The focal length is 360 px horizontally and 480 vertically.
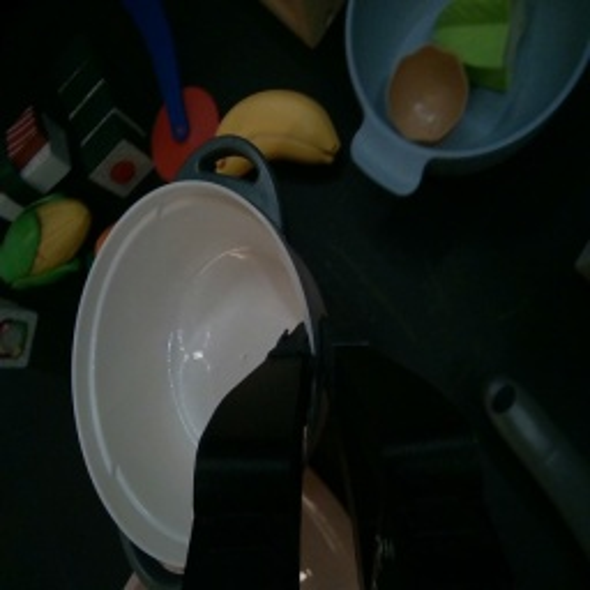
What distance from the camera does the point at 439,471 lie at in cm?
7.1

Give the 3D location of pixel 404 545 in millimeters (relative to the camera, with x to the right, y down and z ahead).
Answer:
(20, 35, 66)

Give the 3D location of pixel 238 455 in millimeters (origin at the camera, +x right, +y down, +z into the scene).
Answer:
(-12, 24, 72)

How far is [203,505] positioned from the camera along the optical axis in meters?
0.07

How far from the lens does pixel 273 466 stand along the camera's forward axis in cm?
7.1

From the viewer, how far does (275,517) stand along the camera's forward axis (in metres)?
0.07

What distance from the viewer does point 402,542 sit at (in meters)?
0.07

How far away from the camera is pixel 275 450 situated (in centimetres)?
7.3

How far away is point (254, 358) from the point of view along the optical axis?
0.17m

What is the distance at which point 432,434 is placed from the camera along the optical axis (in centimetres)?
7.3

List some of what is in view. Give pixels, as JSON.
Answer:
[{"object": "large white two-handled casserole", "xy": [185, 346]}]
